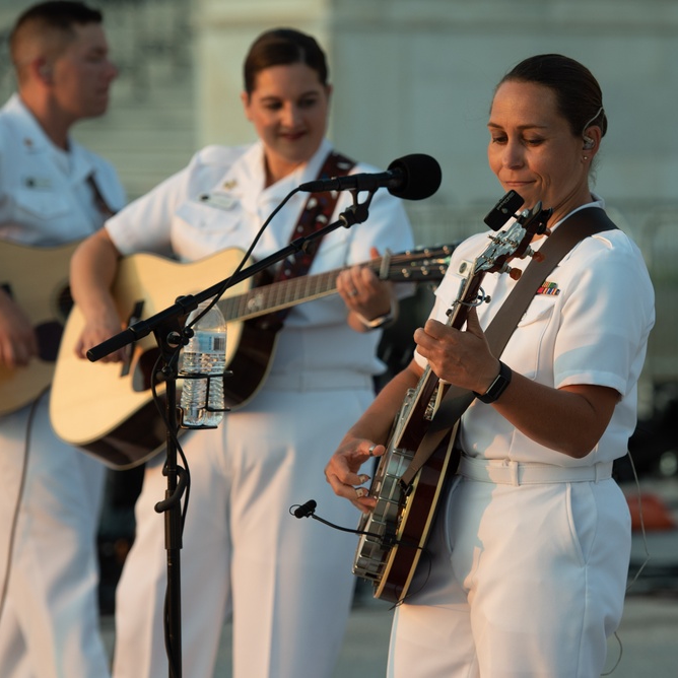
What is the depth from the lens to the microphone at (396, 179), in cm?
642.2
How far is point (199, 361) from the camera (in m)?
6.863
